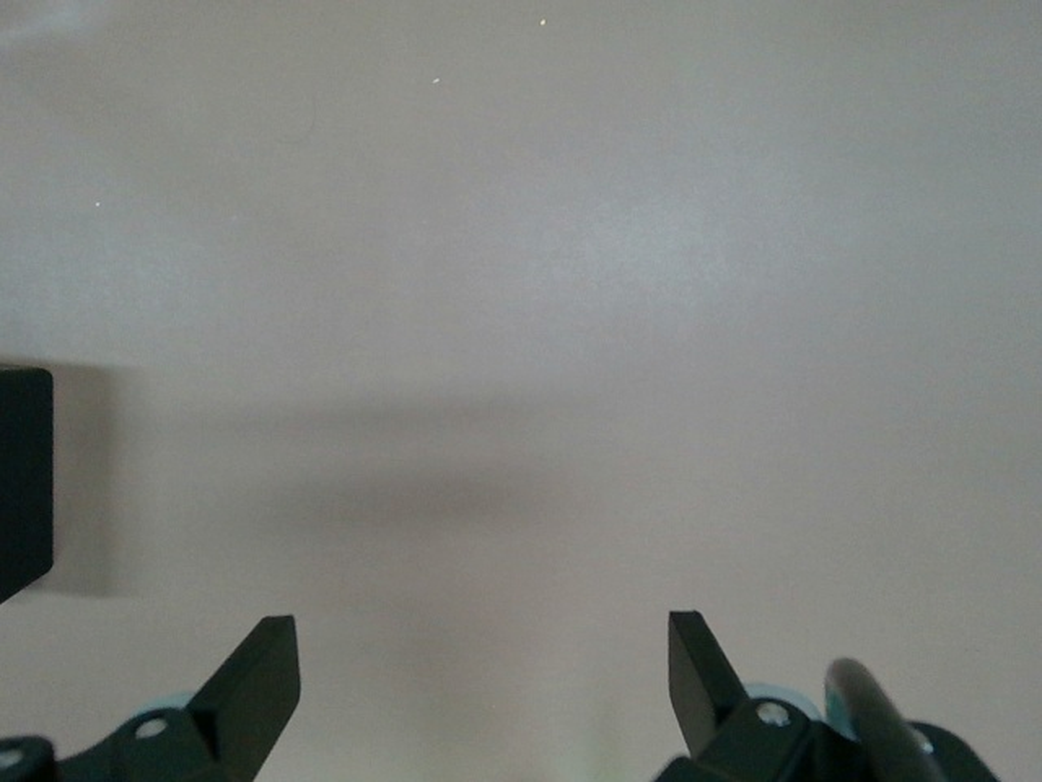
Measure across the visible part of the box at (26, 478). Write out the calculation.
Physical size ≈ 22.0 cm
Edge pixels: (26, 367), (26, 587)
Size in pixels = 587 - 367 = 220 px
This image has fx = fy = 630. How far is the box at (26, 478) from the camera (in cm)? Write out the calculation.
Depth = focal length × physical size / size in pixels = 630 × 22.0 / 220 = 63.0 cm
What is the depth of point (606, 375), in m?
0.626
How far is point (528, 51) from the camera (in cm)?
59.0
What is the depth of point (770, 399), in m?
0.622
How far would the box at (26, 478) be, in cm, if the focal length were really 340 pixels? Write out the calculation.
Depth = focal length × physical size / size in pixels = 340 × 22.0 / 220 = 34.0 cm
